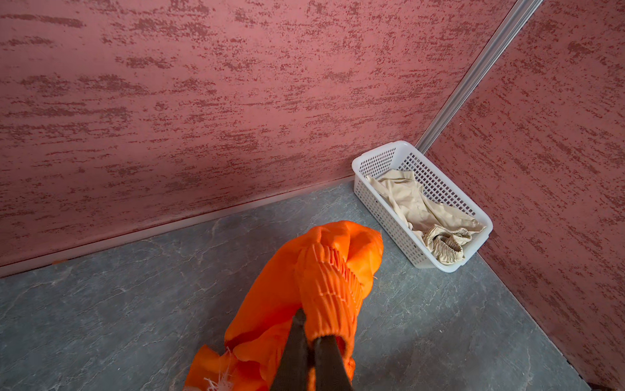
closest to lens, the spot at pixel [218, 126] or the spot at pixel [398, 317] ... spot at pixel [218, 126]
closest to lens, the spot at pixel [514, 276] or the spot at pixel [409, 60] ... spot at pixel [409, 60]
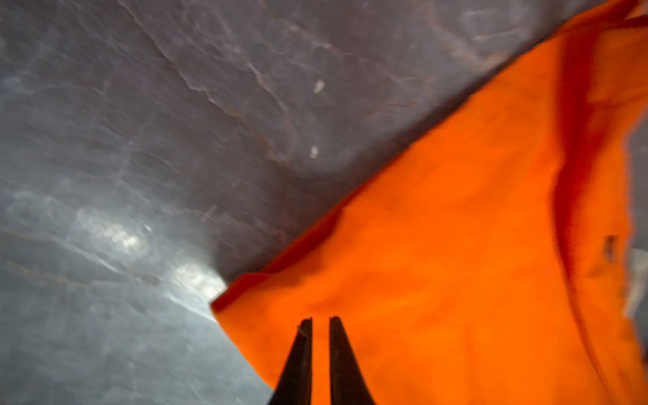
closest to lens, the spot at pixel [580, 162] or the spot at pixel [191, 132] ... spot at pixel [191, 132]
